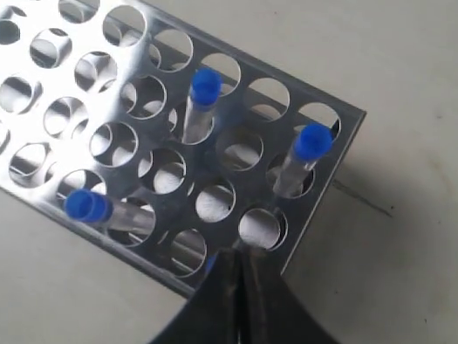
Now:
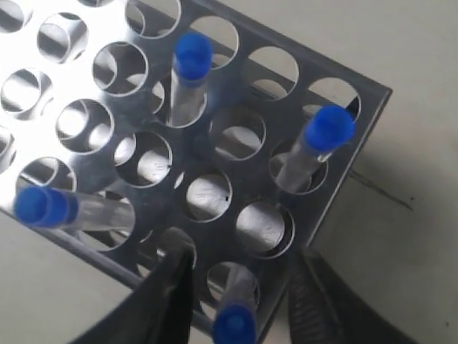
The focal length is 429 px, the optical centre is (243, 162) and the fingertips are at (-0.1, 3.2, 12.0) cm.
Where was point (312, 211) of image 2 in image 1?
[302, 213]
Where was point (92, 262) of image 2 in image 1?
[120, 256]
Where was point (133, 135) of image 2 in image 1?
[150, 153]
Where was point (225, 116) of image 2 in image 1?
[228, 135]
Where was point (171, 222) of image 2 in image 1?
[184, 223]
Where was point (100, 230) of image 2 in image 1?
[123, 230]
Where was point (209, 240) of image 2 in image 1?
[217, 237]
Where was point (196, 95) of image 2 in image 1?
[206, 118]
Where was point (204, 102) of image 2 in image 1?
[212, 124]
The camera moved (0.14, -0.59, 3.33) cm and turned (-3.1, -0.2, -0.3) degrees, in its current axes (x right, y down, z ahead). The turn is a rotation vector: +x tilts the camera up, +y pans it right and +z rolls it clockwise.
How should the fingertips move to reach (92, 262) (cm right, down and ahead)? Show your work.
In image 1: (120, 256)
Lens distortion: small
Without the rotation = (120, 256) rotated by (3.1, 0.2, 0.3) degrees = (122, 231)
Shift in y = 231 − 262 = -31 px
Pixels from centre = 231 − 162 = 69 px
Depth = (focal length × move down − pixels from centre × move ahead) ÷ shift = (429 × (-0.59) − 69 × 3.33) ÷ (-31) = (-253.11 − 229.77) ÷ (-31) = -482.88 ÷ (-31) = 15.6 cm
Right of the camera = (x − centre x) × depth ÷ focal length = (92 − 243) × 15.6 ÷ 429 = -5.5 cm
Down from the camera = (y − centre y) × depth ÷ focal length = (262 − 162) × 15.6 ÷ 429 = 3.6 cm
From the fingertips = (right, down, depth) − fingertips = (-5.5, 3.6, 15.6) − (-0.1, 3.2, 12.0) = (-5.4, 0.4, 3.6) cm
Is that point where the fingertips would close? no
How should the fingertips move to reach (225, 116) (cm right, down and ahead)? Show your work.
In image 1: (228, 135)
Lens distortion: small
Without the rotation = (228, 135) rotated by (3.1, 0.2, 0.3) degrees = (230, 112)
Shift in x = 230 − 225 = 5 px, too small to triangulate
Estimated depth ≈ 16.4 cm
Right of the camera = (x − centre x) × depth ÷ focal length = (225 − 243) × 16.4 ÷ 429 = -0.7 cm
Down from the camera = (y − centre y) × depth ÷ focal length = (116 − 162) × 16.4 ÷ 429 = -1.8 cm
From the fingertips = (right, down, depth) − fingertips = (-0.7, -1.8, 16.4) − (-0.1, 3.2, 12.0) = (-0.6, -5.0, 4.4) cm
Is that point where the fingertips would close? no
